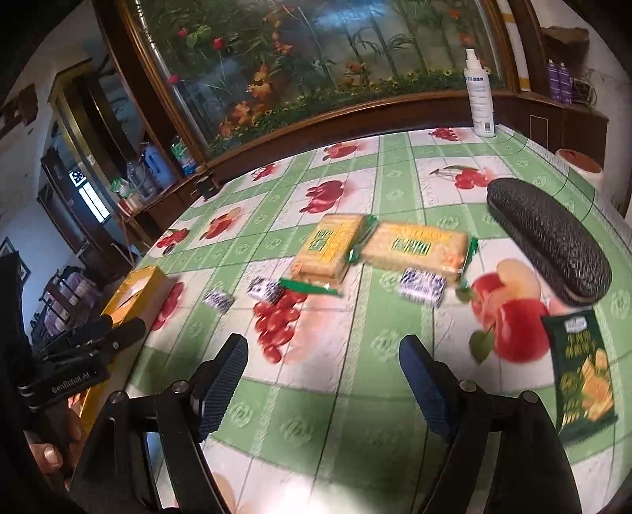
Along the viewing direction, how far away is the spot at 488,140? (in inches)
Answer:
Measured from the camera, the spot at 488,140 is 12.2 inches away.
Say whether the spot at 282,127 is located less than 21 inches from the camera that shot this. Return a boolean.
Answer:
false
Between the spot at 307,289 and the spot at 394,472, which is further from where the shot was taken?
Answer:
Seen from the camera, of the spot at 394,472 and the spot at 307,289 the further one is the spot at 307,289.
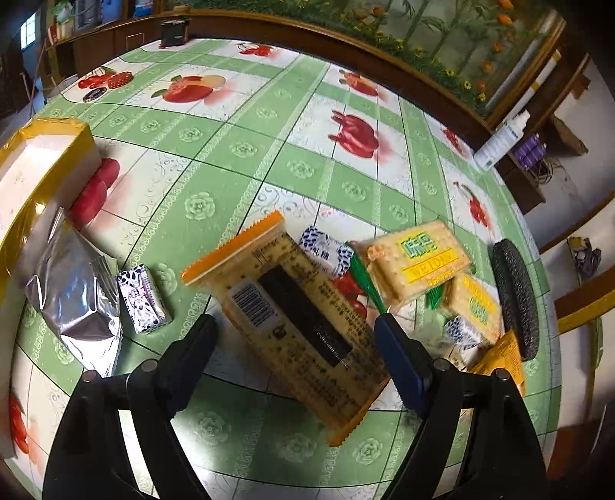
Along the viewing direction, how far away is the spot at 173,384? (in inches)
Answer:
Measured from the camera, the spot at 173,384 is 2.5 inches away.
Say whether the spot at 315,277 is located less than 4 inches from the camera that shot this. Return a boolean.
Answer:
false
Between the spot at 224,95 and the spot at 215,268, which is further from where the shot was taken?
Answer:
Seen from the camera, of the spot at 215,268 and the spot at 224,95 the further one is the spot at 224,95.
